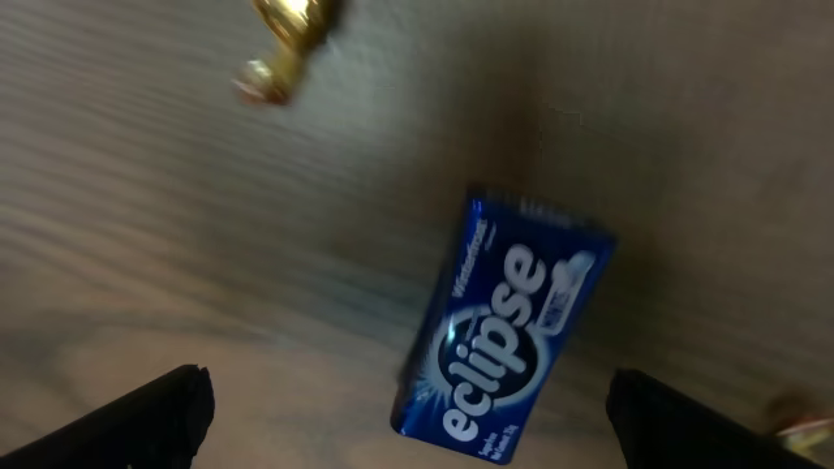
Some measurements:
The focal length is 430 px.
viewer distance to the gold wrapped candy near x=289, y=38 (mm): 138
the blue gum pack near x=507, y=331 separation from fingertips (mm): 42
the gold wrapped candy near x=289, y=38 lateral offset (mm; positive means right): -47
